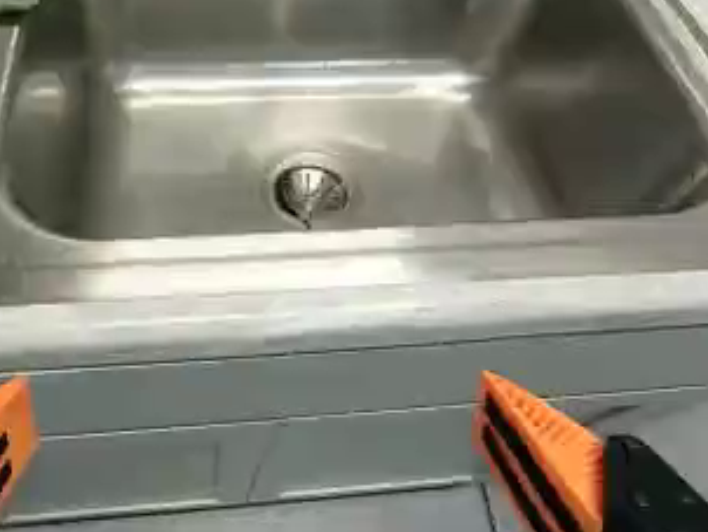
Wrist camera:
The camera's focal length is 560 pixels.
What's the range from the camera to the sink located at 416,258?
37.0 centimetres

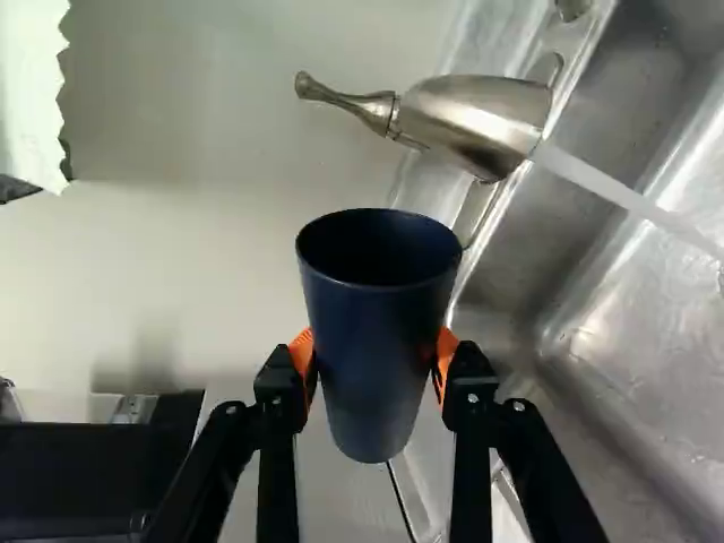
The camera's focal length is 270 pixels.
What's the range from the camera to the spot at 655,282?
35.9 centimetres

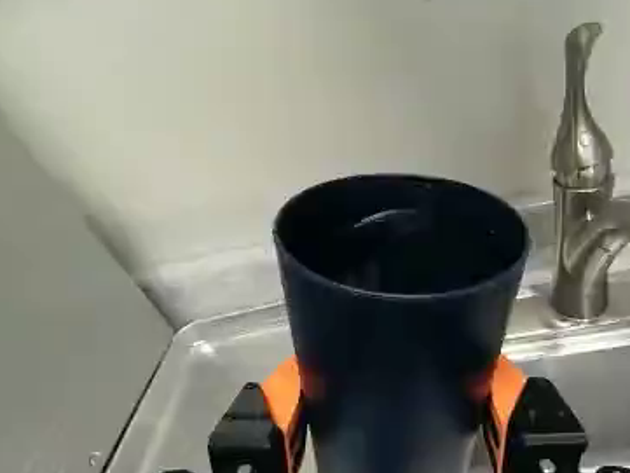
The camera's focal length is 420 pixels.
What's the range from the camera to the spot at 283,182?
49.4 centimetres

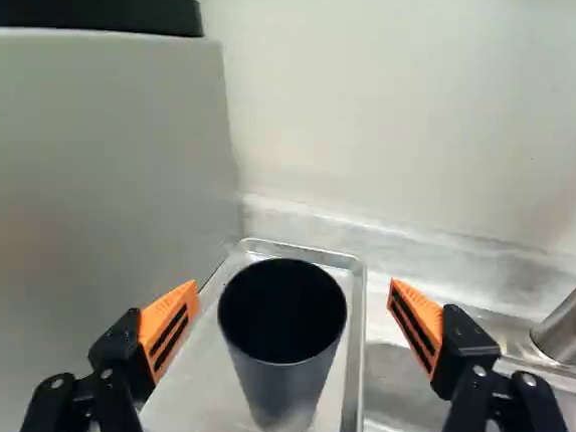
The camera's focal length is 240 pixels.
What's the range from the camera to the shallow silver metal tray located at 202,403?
24.6 centimetres

